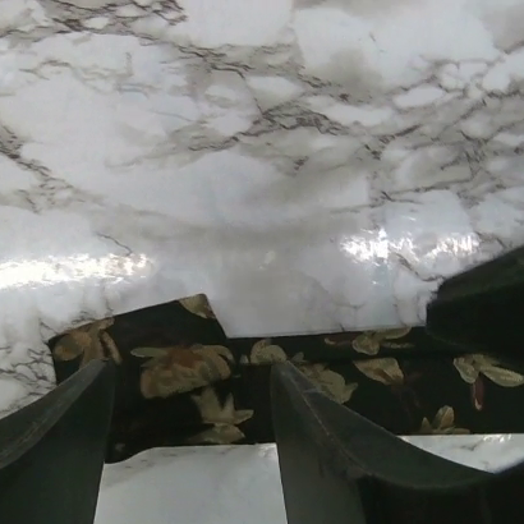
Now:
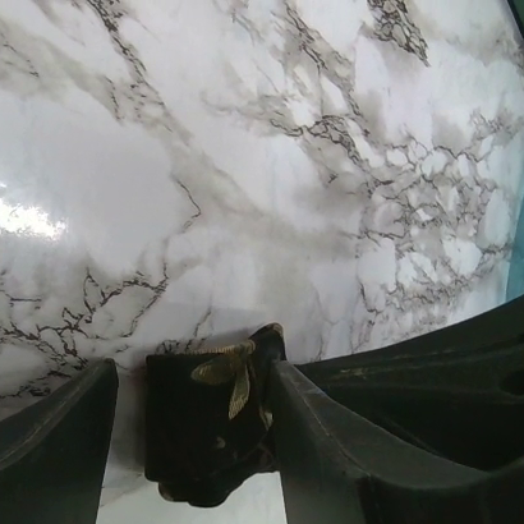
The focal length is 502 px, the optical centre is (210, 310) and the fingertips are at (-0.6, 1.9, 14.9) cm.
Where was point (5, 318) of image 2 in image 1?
out of view
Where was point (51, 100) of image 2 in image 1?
out of view
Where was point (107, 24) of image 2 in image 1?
[12, 156]
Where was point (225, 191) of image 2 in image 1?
[152, 225]
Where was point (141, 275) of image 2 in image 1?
[86, 313]
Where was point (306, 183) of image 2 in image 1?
[258, 182]
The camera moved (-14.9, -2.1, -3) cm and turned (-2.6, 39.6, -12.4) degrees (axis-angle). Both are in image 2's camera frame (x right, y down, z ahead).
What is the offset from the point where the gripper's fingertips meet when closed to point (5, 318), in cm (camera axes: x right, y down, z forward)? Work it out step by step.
Match in image 1: out of view, so can't triangulate
Depth by eye ≈ 13.0 cm
Right of the camera = (x - centre x) * depth / focal length = (5 - 210) * 13.0 / 502 = -5.3 cm
Down from the camera = (y - centre y) * depth / focal length = (318 - 310) * 13.0 / 502 = 0.2 cm
Offset = (right, down, depth) - fingertips = (-5.3, 0.2, 13.0) - (-0.6, 1.9, 14.9) = (-4.7, -1.7, -1.9) cm
Between the fingers? no
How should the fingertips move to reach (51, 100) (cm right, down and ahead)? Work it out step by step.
Match in image 1: out of view, so can't triangulate
Depth by eye ≈ 13.0 cm
Right of the camera = (x - centre x) * depth / focal length = (51 - 210) * 13.0 / 502 = -4.1 cm
Down from the camera = (y - centre y) * depth / focal length = (100 - 310) * 13.0 / 502 = -5.4 cm
Offset = (right, down, depth) - fingertips = (-4.1, -5.4, 13.0) - (-0.6, 1.9, 14.9) = (-3.5, -7.3, -1.9) cm
Between the fingers? no
